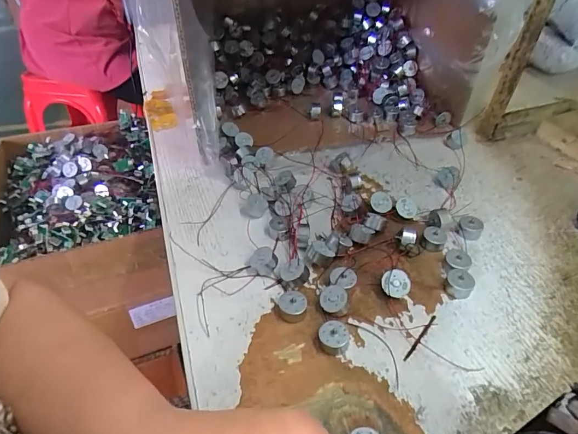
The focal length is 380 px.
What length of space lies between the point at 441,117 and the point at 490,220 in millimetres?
188

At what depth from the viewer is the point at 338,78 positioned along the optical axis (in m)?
0.63

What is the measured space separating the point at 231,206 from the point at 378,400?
0.812 ft

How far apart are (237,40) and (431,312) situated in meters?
0.50

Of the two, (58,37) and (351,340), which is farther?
(58,37)

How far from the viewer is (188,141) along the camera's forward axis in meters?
0.52

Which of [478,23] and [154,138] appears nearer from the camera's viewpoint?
[478,23]

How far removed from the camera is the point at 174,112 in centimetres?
56.9

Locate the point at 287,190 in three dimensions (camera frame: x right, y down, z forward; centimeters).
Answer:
(-0.2, -3.0, 42.6)

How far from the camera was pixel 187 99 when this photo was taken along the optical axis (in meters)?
0.59

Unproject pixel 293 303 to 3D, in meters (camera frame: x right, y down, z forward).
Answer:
(0.003, 0.072, 0.312)

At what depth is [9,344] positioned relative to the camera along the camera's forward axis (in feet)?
0.81

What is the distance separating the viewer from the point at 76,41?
1188 mm

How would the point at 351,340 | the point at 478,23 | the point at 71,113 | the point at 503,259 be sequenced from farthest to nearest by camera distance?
the point at 71,113 > the point at 478,23 > the point at 503,259 > the point at 351,340

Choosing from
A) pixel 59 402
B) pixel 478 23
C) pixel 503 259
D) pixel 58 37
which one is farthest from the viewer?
pixel 58 37

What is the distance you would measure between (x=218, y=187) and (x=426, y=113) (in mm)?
319

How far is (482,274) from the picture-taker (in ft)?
1.16

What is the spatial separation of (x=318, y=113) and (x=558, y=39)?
51.3cm

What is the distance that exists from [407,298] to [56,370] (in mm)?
266

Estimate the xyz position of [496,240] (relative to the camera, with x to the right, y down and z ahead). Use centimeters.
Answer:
(21.3, 2.4, 38.5)

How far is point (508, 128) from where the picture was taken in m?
0.55

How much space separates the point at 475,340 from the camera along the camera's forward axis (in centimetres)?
30.5

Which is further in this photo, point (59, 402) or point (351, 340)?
point (351, 340)
